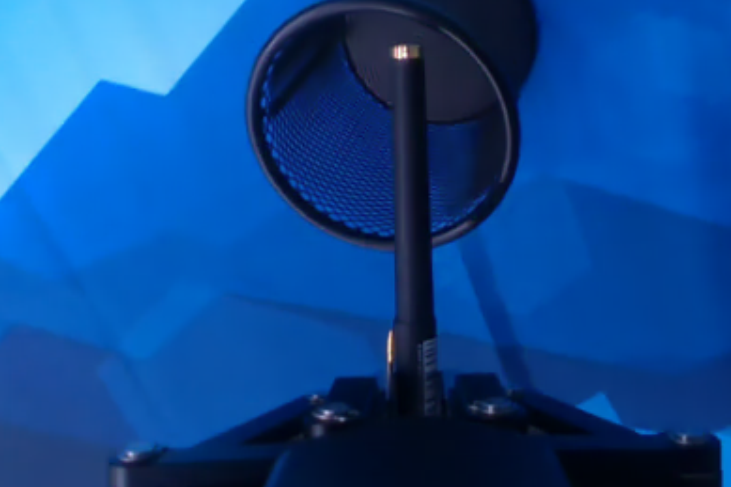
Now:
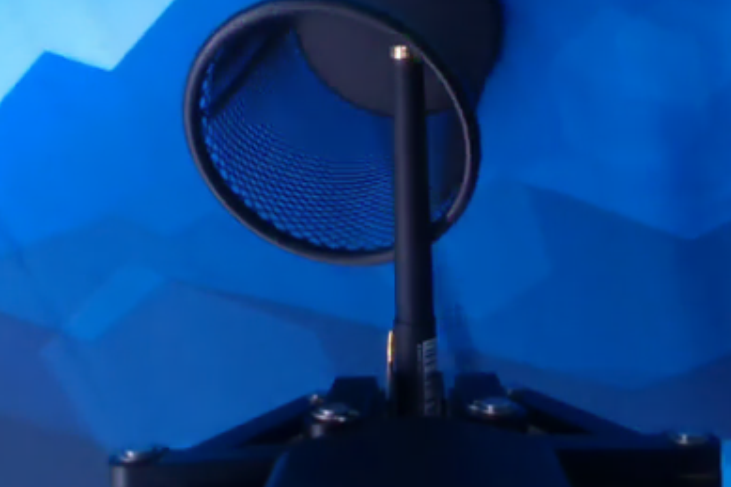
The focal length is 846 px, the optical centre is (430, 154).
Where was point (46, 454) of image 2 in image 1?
[100, 474]
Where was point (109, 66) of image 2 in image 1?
[164, 91]
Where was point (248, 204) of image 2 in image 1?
[316, 205]
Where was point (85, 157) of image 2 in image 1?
[139, 178]
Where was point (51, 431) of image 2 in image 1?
[105, 451]
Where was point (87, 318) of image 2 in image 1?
[141, 336]
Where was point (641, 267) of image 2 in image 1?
[680, 256]
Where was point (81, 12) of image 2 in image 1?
[135, 39]
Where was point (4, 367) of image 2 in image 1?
[59, 390]
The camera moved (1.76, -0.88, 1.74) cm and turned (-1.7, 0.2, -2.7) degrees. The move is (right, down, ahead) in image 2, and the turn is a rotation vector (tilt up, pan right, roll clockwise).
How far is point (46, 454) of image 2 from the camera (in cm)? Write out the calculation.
Same point in image 1: (100, 474)
Lens distortion: small
With the camera's turn undone = (100, 474) rotated by (1.7, -0.2, 2.7) degrees = (86, 430)
Shift in x = 86 - 46 = 40 px
Pixels from centre = 86 - 430 = -344 px
Depth = (focal length * move right - pixels from centre * move ahead) / shift = (846 * 1.76 - (-344) * 1.74) / 40 = (1488.96 - (-598.56)) / 40 = 2087.52 / 40 = 52.2 cm
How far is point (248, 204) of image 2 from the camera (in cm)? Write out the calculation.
Same point in image 1: (316, 205)
Lens distortion: small
With the camera's turn undone = (316, 205) rotated by (1.7, -0.2, 2.7) degrees = (311, 174)
Shift in x = 311 - 248 = 63 px
Pixels from centre = 311 - 430 = -119 px
Depth = (focal length * move right - pixels from centre * move ahead) / shift = (846 * 1.76 - (-119) * 1.74) / 63 = (1488.96 - (-207.06)) / 63 = 1696.02 / 63 = 26.9 cm
